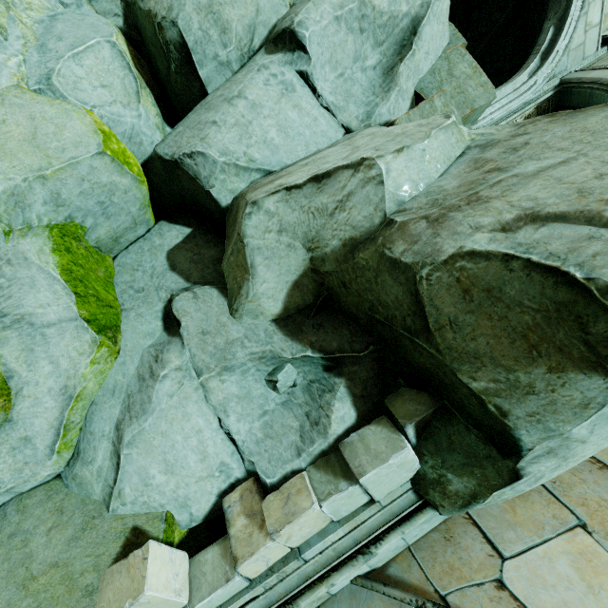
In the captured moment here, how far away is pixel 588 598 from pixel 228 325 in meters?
3.49

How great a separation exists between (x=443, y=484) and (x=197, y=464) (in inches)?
85.4

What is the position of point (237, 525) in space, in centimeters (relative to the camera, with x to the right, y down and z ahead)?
(-58, 195, 267)

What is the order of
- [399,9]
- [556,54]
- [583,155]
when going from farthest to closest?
1. [556,54]
2. [399,9]
3. [583,155]

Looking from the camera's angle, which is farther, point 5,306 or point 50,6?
point 50,6

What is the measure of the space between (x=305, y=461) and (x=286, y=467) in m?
0.19

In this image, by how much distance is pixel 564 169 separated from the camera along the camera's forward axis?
175 cm

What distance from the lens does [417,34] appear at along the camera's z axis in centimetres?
342

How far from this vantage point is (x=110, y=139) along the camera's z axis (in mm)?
3387

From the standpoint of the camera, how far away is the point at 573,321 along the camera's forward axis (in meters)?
1.49

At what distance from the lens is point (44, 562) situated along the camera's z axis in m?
2.48

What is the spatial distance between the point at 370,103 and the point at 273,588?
5.07 m

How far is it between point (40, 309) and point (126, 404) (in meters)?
1.26

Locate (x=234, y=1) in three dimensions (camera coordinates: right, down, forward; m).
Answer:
(-0.80, -3.46, 3.48)

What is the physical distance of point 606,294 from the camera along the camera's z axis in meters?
1.33

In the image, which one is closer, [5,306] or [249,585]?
[249,585]

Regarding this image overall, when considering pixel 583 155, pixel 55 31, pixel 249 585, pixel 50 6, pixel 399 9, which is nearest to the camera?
pixel 583 155

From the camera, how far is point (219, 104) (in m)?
3.47

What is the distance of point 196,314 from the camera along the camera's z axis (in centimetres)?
316

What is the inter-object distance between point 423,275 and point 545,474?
63.9 inches

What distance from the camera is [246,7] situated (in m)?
3.56

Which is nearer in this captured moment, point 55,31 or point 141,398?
point 141,398

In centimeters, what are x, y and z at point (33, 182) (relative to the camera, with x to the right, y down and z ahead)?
(-266, -119, 299)
